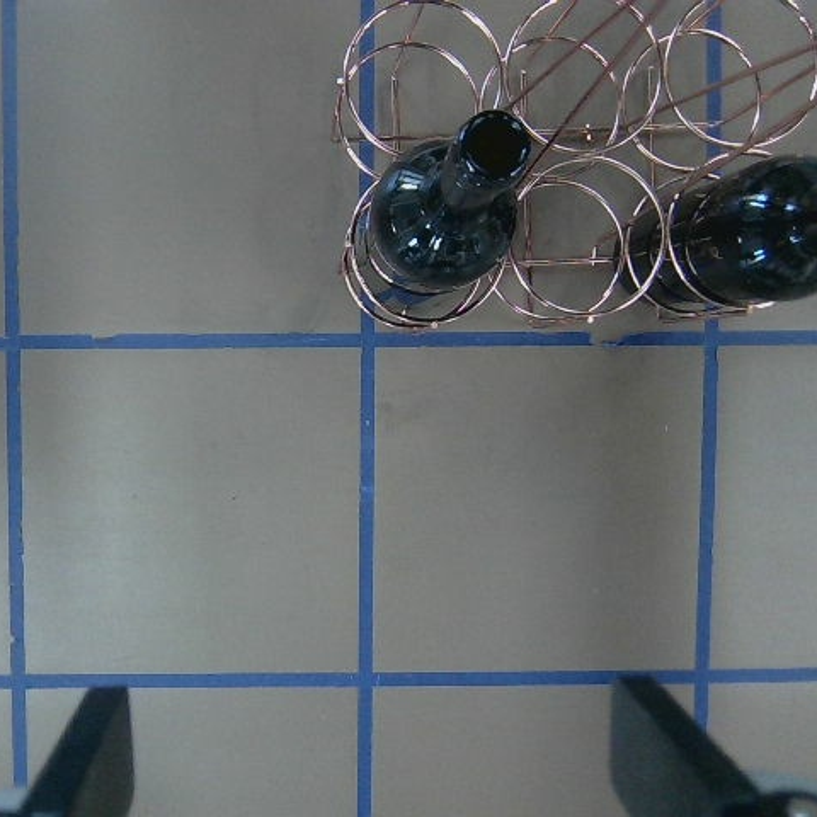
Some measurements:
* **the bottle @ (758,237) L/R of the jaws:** right
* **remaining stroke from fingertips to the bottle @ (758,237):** 9.0 inches
